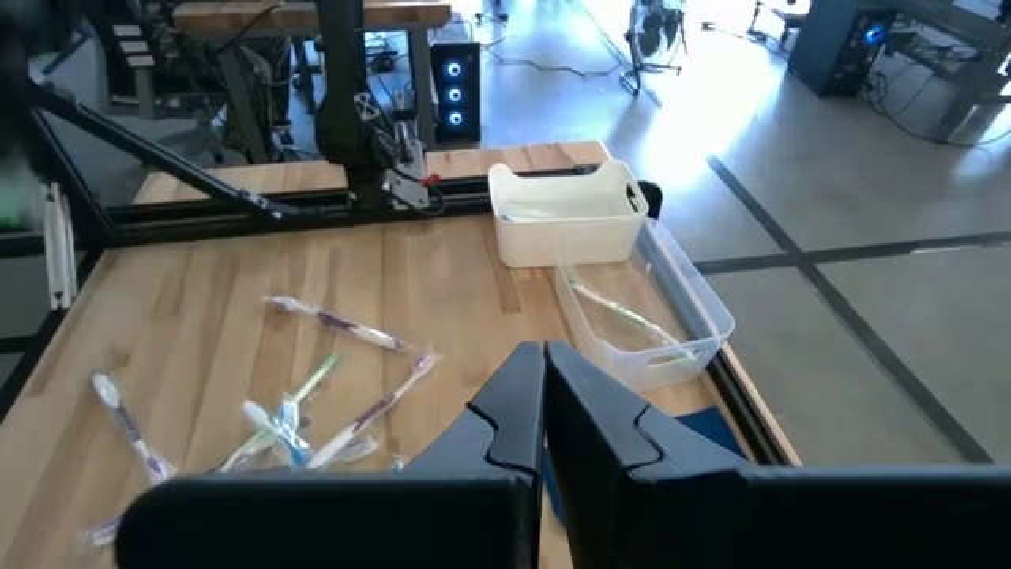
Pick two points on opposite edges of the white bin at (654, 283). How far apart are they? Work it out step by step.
Real span: about 22.5 cm
Opposite edges: (576, 228), (690, 380)
Span in the image = sqrt((690 - 576)^2 + (380 - 228)^2) = 190 px
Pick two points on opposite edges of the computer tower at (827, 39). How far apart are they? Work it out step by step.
Real span: about 45.5 cm
Opposite edges: (801, 27), (873, 60)
Span in the image = sqrt((873 - 801)^2 + (60 - 27)^2) = 79 px
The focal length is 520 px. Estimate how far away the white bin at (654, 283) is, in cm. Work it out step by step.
Depth = focal length * real span / span in the image = 520 * 22.5 / 190 = 61.6 cm
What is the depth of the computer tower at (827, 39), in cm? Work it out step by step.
Depth = focal length * real span / span in the image = 520 * 45.5 / 79 = 299.5 cm
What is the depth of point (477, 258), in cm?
69.2
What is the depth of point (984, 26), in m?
2.35
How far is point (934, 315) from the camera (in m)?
1.77
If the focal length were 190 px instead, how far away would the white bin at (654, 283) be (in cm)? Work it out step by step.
Depth = focal length * real span / span in the image = 190 * 22.5 / 190 = 22.5 cm
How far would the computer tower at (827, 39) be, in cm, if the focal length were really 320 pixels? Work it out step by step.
Depth = focal length * real span / span in the image = 320 * 45.5 / 79 = 184.3 cm
